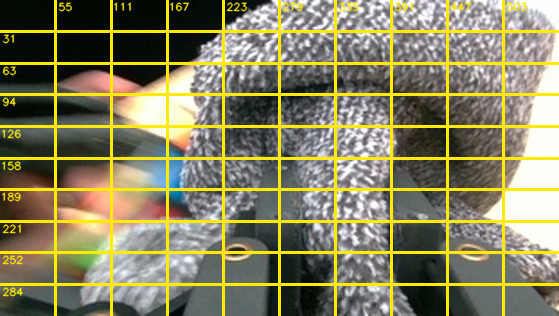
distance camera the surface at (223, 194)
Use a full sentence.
Looking through the camera, the surface at (223, 194) is about 9.7 cm away.
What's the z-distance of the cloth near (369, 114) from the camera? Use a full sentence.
The distance between the camera and the cloth near (369, 114) comes out to 8.5 cm.
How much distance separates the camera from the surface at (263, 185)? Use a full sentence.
The image puts the surface at (263, 185) at a depth of 8.4 cm.
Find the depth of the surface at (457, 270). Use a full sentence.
The estimated depth of the surface at (457, 270) from the camera is 6.3 cm.
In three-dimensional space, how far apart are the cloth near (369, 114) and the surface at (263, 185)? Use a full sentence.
The estimated distance from the surface at (263, 185) to the cloth near (369, 114) is 2.8 cm.
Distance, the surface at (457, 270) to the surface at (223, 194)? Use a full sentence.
The segment joining the surface at (457, 270) and the surface at (223, 194) has a length of 5.6 cm.
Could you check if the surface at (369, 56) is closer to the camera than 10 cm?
yes
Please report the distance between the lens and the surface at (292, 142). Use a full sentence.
The camera is separated from the surface at (292, 142) by 9.3 cm.
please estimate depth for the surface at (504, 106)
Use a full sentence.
The z-distance from the camera to the surface at (504, 106) is 8.9 cm.
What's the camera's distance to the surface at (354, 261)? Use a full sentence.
The surface at (354, 261) is at a depth of 6.9 cm.
